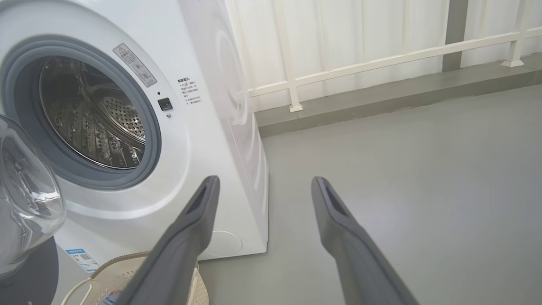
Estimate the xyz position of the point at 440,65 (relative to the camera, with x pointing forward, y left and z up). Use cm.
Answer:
(126.6, -90.5, 46.4)

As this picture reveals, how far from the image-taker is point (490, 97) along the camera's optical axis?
109.6cm

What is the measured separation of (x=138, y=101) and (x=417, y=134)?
102.1 centimetres

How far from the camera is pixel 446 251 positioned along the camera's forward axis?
54.6 centimetres

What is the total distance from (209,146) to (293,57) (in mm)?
934

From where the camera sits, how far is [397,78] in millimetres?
1313

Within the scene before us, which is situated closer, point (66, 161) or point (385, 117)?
point (66, 161)

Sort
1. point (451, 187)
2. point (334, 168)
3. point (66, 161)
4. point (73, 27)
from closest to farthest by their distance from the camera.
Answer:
1. point (73, 27)
2. point (66, 161)
3. point (451, 187)
4. point (334, 168)

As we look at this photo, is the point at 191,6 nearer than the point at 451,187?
Yes

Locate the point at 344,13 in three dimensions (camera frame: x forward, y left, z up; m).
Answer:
(1.105, -0.347, 0.663)

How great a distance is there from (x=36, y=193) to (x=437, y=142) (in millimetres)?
1142

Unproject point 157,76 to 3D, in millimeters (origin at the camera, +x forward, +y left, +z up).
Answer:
(396, 200, 133)

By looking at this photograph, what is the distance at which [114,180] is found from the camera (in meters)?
0.52

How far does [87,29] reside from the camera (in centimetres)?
35.3

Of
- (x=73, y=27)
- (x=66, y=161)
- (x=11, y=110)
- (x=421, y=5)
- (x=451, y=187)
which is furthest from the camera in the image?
(x=421, y=5)

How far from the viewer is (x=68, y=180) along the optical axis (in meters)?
0.51

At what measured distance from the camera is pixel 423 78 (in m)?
1.28

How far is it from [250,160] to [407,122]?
33.05 inches

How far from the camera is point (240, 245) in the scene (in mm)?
602

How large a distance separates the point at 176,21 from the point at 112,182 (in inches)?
15.59

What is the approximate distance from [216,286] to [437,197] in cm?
65.5

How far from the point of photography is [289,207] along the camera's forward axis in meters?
0.78

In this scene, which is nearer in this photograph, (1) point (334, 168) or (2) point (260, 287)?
(2) point (260, 287)
